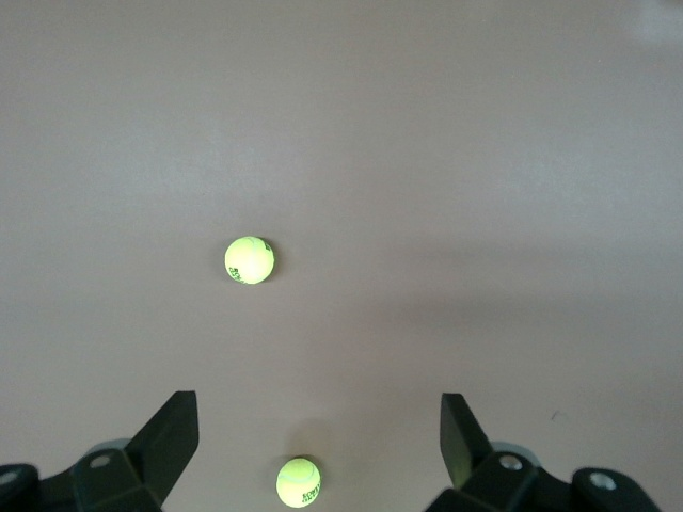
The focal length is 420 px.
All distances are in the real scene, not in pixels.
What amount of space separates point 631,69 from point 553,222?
244 mm

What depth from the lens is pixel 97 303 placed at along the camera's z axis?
0.62m

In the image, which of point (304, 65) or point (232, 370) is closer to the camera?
point (304, 65)

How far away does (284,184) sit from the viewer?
60.8cm

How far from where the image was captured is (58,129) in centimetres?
59.1

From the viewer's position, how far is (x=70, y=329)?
24.77 inches

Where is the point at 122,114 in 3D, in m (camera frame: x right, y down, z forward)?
(-0.321, -0.210, 0.591)

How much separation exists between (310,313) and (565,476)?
50.3 centimetres

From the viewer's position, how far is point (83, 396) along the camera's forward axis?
25.34 inches

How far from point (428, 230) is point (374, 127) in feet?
0.56

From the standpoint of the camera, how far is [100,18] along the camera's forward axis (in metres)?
0.57

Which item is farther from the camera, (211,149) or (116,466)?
(211,149)

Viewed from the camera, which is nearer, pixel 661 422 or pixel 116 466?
pixel 116 466

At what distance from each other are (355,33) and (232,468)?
0.70m

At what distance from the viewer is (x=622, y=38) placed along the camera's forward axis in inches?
23.31

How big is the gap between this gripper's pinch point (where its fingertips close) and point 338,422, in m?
0.53

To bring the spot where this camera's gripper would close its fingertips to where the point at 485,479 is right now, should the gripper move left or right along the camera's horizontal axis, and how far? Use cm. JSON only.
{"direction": "right", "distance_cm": 4.4}

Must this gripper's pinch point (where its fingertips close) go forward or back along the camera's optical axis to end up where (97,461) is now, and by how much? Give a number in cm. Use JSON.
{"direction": "back", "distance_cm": 5.8}

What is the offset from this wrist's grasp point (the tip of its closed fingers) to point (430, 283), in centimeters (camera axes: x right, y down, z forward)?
(14.1, -2.8, 46.7)

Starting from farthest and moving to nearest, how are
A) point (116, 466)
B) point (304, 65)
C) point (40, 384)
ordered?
point (40, 384) > point (304, 65) > point (116, 466)

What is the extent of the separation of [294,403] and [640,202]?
0.62 metres

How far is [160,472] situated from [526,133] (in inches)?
24.91

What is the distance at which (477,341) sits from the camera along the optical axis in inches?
25.36

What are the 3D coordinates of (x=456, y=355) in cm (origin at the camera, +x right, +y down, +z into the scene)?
(17.4, 14.9, 64.6)

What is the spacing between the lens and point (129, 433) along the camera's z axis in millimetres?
654

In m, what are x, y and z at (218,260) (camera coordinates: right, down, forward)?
(-0.190, 0.000, 0.621)

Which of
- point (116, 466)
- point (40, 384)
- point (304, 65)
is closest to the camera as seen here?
point (116, 466)
